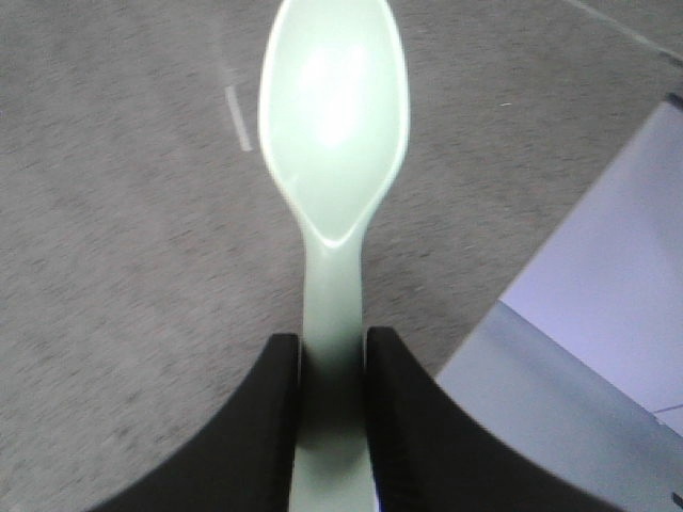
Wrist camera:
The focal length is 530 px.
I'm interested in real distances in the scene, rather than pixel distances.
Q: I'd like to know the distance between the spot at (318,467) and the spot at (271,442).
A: 3 centimetres
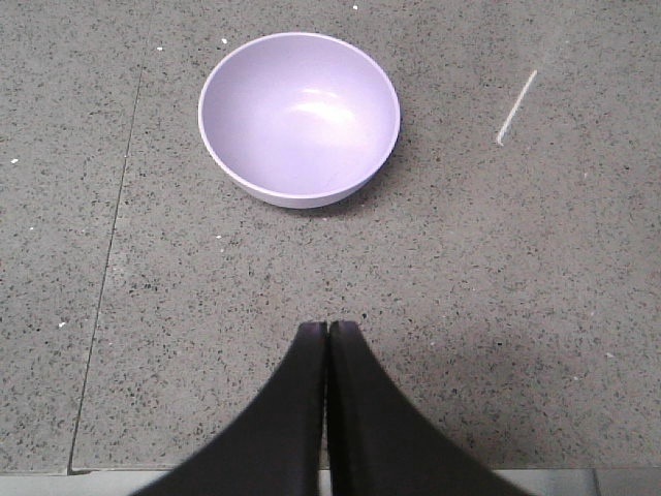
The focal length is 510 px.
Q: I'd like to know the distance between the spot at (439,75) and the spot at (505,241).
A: 15 centimetres
